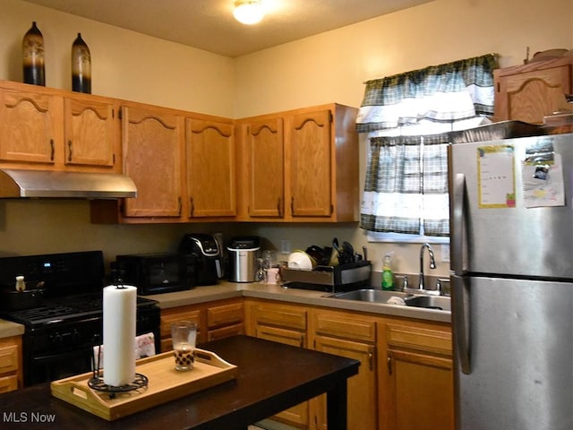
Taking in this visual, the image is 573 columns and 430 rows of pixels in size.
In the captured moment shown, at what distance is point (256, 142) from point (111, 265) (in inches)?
52.7

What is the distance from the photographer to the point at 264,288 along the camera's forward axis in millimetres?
3574

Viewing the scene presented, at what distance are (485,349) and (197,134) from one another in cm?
246

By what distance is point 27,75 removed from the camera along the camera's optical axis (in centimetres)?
304

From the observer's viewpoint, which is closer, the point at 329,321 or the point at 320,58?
the point at 329,321

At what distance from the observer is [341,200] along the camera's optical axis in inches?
138

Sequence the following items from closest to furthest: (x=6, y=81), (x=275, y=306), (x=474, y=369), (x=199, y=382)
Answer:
(x=199, y=382) → (x=474, y=369) → (x=6, y=81) → (x=275, y=306)

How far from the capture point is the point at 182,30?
381cm

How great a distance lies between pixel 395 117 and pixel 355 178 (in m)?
0.50

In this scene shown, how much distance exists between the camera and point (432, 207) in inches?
128

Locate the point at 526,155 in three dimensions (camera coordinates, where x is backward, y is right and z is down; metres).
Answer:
(-2.04, 0.93, -0.23)

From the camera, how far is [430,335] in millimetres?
2672

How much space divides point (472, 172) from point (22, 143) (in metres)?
2.33

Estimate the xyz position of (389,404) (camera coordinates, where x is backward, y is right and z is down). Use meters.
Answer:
(-2.84, 0.56, 1.02)

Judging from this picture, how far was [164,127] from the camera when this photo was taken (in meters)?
3.56

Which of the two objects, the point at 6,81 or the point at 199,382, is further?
the point at 6,81

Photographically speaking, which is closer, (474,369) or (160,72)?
(474,369)

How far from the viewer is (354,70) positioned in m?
3.71

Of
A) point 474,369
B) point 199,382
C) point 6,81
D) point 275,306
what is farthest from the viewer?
point 275,306

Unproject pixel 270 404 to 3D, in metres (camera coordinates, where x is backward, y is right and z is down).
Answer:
(-1.46, -0.04, 0.53)

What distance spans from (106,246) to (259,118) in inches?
55.4

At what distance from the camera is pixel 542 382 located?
1.97 meters

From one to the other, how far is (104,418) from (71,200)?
2.37 meters
